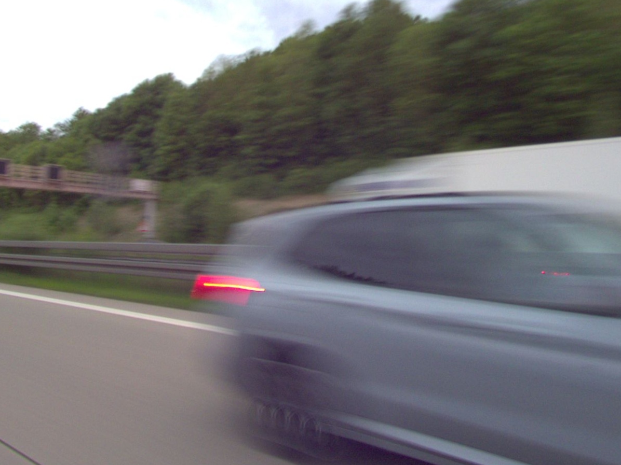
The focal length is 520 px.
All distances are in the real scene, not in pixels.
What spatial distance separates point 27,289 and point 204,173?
53.5 meters

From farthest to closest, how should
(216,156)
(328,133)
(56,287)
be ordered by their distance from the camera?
(216,156)
(328,133)
(56,287)

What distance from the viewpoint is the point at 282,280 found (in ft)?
12.8

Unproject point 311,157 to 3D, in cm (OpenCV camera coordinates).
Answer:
(2, -808, 5745)

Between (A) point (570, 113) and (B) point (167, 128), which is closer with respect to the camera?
(A) point (570, 113)

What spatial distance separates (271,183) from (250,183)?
2.88 metres

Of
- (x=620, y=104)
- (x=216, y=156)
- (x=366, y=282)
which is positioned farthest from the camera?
(x=216, y=156)

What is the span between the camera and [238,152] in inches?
2607

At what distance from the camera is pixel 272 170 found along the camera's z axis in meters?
59.7

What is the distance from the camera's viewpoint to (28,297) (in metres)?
11.6

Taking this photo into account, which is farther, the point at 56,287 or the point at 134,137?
the point at 134,137

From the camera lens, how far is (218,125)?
63.9 metres

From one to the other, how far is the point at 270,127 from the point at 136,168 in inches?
1115

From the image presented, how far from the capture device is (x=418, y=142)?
47178mm

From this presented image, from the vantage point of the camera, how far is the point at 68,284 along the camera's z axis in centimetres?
1307

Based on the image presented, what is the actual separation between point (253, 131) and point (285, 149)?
16.1 ft

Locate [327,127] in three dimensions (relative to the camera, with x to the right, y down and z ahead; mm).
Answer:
(1735, -10555, 53619)

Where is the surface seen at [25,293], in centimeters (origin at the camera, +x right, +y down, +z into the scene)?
(-718, 150, 1251)

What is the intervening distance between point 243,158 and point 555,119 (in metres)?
35.4

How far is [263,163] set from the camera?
61561 mm

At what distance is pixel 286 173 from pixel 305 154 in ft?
9.56

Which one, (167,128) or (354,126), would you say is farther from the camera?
(167,128)

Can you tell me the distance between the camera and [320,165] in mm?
57192
